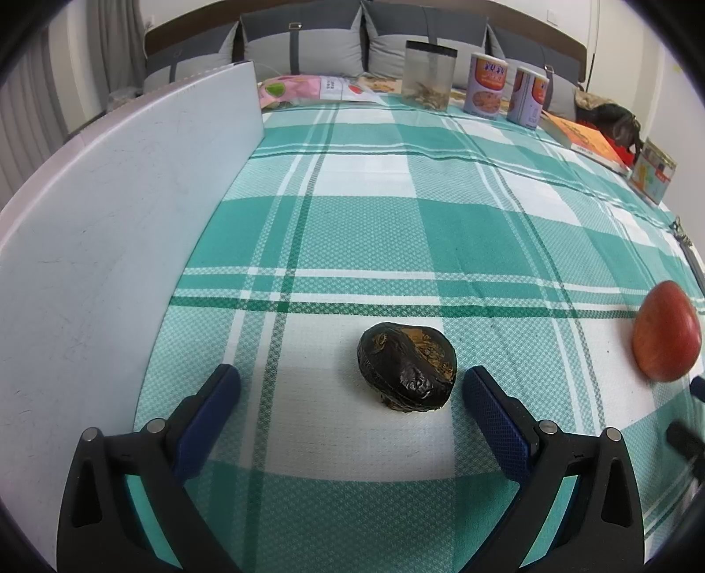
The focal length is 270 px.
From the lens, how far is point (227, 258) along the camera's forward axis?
6.09 inches

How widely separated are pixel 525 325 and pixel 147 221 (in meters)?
0.21

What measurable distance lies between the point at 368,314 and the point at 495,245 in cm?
10.1

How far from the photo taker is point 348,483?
3.34 inches

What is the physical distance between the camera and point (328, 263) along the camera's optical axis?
0.492ft

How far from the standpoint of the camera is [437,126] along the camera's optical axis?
0.967ft

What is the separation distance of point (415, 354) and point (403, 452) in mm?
41

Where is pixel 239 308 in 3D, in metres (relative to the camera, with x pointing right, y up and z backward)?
(-0.057, -0.009, -0.133)

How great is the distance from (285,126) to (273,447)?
1.128 ft

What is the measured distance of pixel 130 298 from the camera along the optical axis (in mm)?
100

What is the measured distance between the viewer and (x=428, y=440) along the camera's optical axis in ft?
0.31

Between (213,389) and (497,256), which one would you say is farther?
(497,256)

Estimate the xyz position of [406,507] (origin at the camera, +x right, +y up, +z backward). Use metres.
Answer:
(0.022, -0.082, -0.077)

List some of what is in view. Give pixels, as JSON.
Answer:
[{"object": "small box", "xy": [652, 174]}, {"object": "clear jar", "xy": [428, 73]}, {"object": "white board", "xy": [110, 229]}, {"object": "orange book", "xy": [584, 137]}]

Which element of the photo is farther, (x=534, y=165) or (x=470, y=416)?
(x=534, y=165)

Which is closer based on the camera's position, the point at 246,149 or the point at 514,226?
the point at 514,226

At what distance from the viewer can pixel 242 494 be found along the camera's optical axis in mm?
80

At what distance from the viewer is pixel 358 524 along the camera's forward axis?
74 mm
